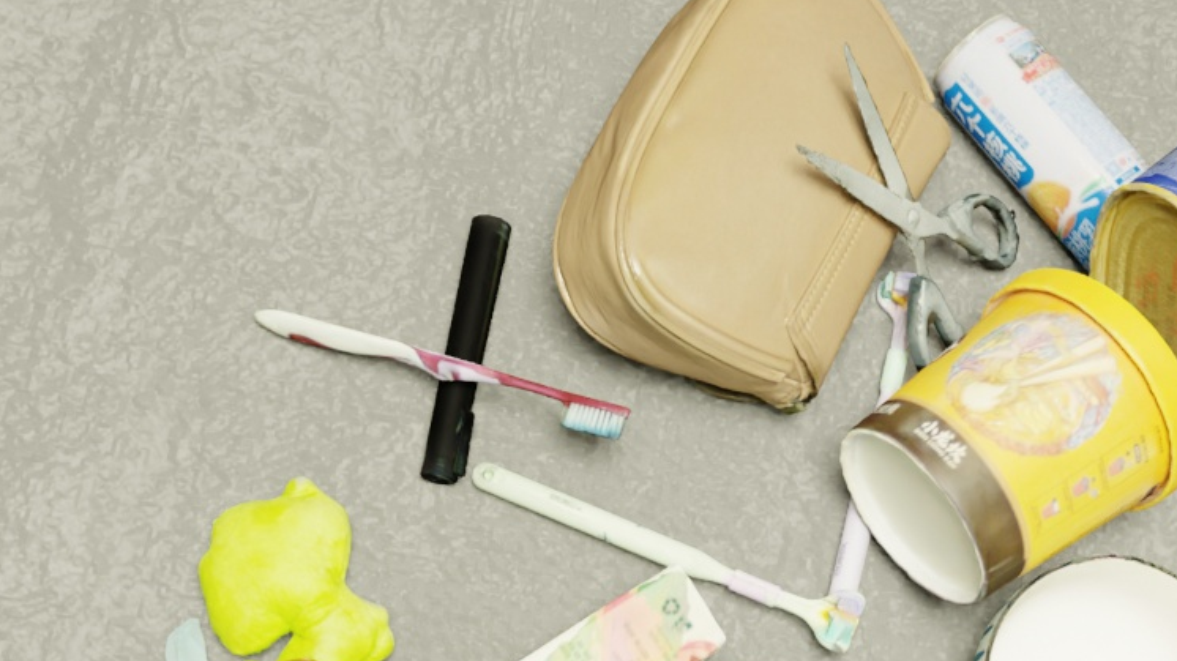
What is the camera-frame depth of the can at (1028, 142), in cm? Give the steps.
Opposite edges: (945, 56), (1095, 232)
Actual span across the view ≈ 11.4 cm
Span in pixels = sqrt((1095 - 945)^2 + (232 - 56)^2) = 231 px
Focal length ≈ 1450 px
Distance = focal length * actual span / span in pixels = 1450 * 11.4 / 231 = 71.6 cm
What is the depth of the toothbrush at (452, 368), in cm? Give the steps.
Opposite edges: (253, 316), (623, 425)
Actual span across the view ≈ 17.5 cm
Span in pixels = sqrt((623 - 253)^2 + (425 - 316)^2) = 386 px
Distance = focal length * actual span / span in pixels = 1450 * 17.5 / 386 = 65.7 cm
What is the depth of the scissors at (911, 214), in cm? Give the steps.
Opposite edges: (844, 59), (1019, 231)
Actual span across the view ≈ 11.3 cm
Span in pixels = sqrt((1019 - 844)^2 + (231 - 59)^2) = 245 px
Distance = focal length * actual span / span in pixels = 1450 * 11.3 / 245 = 66.9 cm
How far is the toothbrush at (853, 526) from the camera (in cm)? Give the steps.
Opposite edges: (902, 271), (849, 608)
Actual span across the view ≈ 16.2 cm
Span in pixels = sqrt((902 - 849)^2 + (608 - 271)^2) = 341 px
Distance = focal length * actual span / span in pixels = 1450 * 16.2 / 341 = 68.9 cm
